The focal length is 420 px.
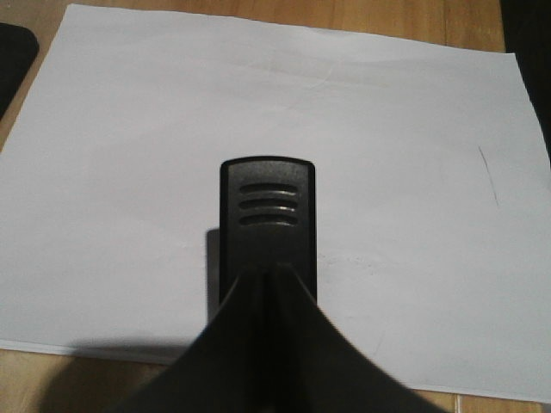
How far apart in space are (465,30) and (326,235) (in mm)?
179

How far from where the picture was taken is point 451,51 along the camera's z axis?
10.86 inches

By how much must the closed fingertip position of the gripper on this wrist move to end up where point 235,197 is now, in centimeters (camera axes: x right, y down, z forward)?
(-1.1, -2.7, 2.4)

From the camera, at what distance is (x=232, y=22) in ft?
0.933

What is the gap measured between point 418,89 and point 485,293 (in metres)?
0.124

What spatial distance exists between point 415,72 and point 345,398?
0.797ft

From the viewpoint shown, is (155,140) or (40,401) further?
(155,140)

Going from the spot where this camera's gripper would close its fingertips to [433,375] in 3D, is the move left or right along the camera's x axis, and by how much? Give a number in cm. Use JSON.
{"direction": "right", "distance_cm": 7.4}

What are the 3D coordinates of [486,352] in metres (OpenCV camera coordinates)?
(0.100, 0.075, 0.195)

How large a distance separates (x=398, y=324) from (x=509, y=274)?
0.063m

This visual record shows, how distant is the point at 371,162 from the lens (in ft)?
0.775

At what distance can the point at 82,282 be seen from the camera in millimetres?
208

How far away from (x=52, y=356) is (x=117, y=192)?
3.28 inches

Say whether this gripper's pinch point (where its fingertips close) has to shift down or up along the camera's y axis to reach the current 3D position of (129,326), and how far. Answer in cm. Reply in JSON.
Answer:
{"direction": "down", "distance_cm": 3.4}

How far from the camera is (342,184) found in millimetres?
230

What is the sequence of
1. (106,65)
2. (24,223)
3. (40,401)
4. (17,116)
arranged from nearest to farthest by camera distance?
(40,401), (24,223), (17,116), (106,65)

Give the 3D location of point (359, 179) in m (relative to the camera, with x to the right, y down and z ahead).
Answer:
(0.051, -0.004, 0.231)

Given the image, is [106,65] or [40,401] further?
[106,65]

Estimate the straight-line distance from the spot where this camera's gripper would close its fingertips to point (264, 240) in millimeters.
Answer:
26

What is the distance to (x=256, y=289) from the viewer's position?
0.100 meters

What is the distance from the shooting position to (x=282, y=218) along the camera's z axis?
0.145 m

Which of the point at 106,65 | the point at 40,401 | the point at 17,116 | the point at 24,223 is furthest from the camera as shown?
the point at 106,65

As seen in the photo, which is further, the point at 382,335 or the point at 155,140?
the point at 155,140

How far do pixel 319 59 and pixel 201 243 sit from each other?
13.9 centimetres

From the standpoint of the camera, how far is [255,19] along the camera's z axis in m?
0.285

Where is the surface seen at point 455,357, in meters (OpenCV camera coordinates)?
(0.085, 0.077, 0.193)

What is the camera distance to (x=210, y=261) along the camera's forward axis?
0.210 m
